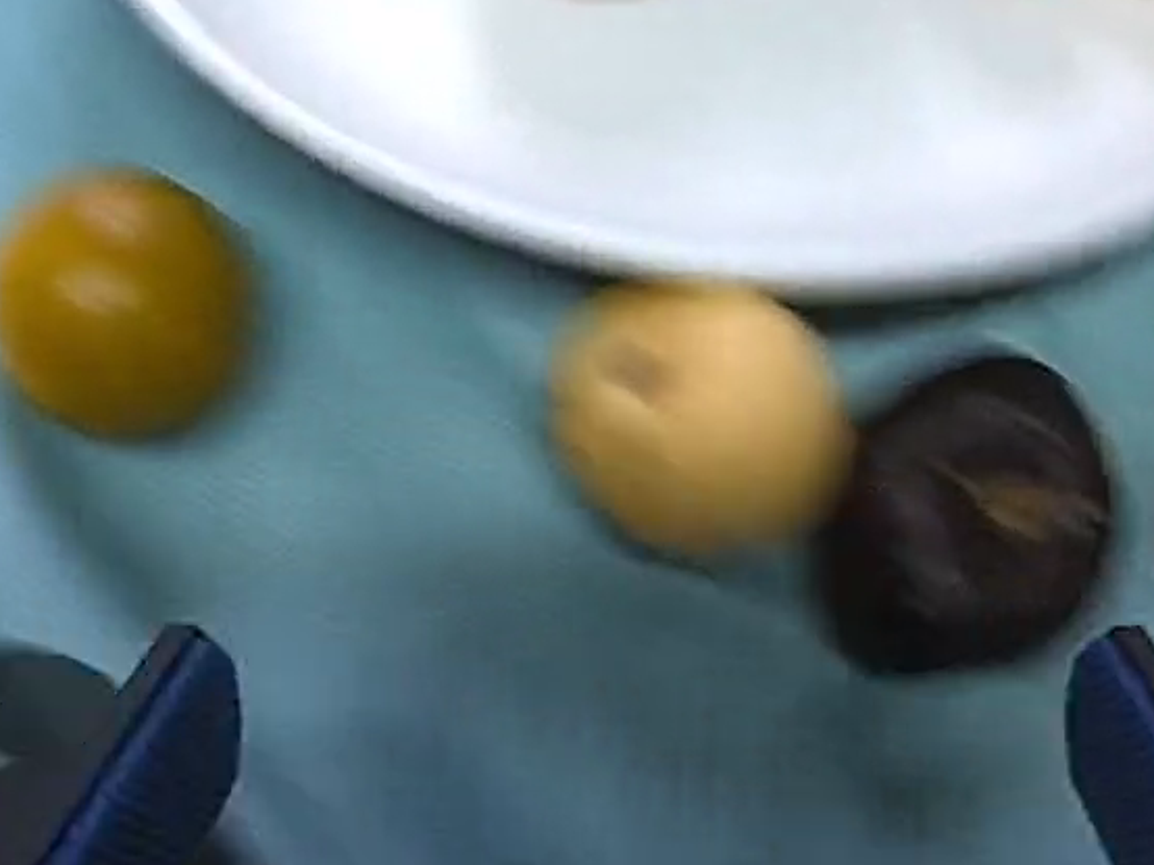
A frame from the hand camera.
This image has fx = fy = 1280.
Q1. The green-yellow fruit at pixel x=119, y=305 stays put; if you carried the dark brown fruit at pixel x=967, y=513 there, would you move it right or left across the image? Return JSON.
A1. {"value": "left"}

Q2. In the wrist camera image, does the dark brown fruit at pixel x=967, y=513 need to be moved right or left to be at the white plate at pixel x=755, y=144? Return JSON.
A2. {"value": "left"}

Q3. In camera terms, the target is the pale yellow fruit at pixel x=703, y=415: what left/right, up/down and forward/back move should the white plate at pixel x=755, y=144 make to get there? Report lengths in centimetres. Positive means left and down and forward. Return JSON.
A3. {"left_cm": 1.1, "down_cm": 4.0, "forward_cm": -4.5}

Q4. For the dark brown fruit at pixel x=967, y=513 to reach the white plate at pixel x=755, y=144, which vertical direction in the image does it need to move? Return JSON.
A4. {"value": "up"}

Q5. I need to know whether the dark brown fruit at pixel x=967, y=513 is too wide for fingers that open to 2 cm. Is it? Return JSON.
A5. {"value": true}

